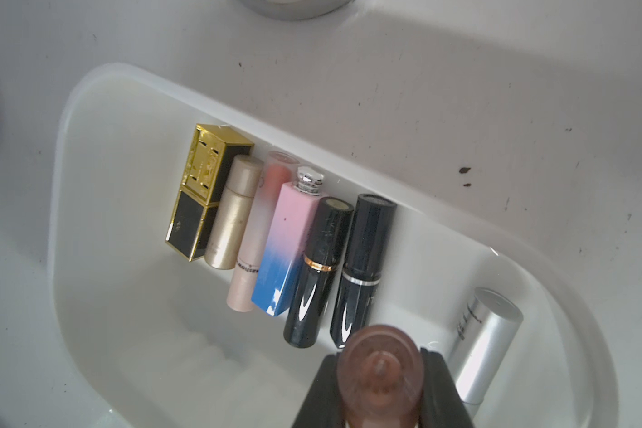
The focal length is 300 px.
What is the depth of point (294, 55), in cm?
17.7
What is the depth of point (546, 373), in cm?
15.0
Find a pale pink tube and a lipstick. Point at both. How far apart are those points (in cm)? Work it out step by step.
Pale pink tube: pixel (279, 171), depth ≈ 17.1 cm
Lipstick: pixel (324, 248), depth ≈ 16.1 cm
Offset across the image ≈ 4.7 cm
Depth offset = 17.1 - 16.1 = 1.0 cm
Straight-line distance = sqrt(offset across the image^2 + depth offset^2) = sqrt(4.7^2 + 1.0^2) = 4.8 cm
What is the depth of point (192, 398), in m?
0.173
